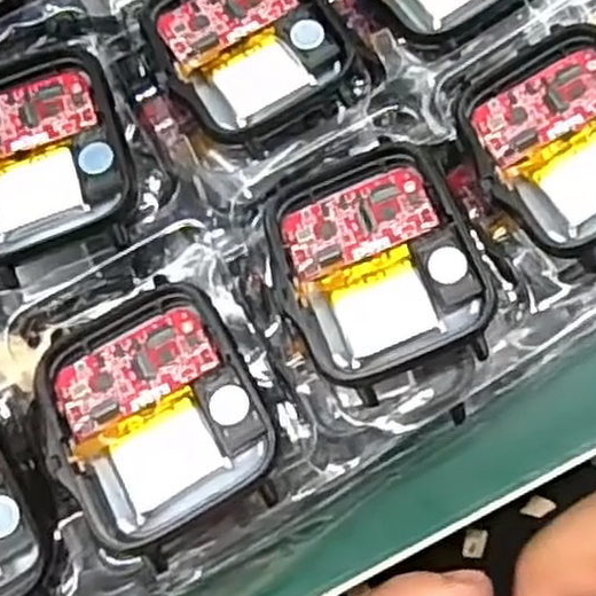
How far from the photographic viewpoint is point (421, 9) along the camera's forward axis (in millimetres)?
180

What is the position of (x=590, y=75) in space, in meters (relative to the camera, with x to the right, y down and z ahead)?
(0.061, -0.046, 0.168)

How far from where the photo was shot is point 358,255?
168 mm

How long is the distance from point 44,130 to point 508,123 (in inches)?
3.81

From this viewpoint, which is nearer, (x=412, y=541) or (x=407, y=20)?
(x=407, y=20)

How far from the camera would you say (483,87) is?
17.4 centimetres

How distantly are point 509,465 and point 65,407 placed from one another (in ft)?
0.380

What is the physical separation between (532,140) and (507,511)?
0.101 metres

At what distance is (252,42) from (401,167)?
0.044m

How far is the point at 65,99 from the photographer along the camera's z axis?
0.576ft

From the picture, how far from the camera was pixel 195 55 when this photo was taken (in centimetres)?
17.9

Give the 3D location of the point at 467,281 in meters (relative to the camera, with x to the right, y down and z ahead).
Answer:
(0.032, -0.003, 0.160)

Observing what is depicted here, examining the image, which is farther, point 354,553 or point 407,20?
point 354,553

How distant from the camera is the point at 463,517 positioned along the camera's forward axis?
8.67 inches

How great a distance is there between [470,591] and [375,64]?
0.112 m

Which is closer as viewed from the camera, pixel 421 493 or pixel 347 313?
pixel 347 313

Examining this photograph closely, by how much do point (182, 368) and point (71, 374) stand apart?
2.1cm

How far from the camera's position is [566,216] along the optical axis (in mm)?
165

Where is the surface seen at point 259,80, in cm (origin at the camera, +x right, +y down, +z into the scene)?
(-0.8, -4.7, 17.9)

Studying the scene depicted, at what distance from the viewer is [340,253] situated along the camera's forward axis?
168 mm

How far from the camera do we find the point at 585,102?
0.168 meters
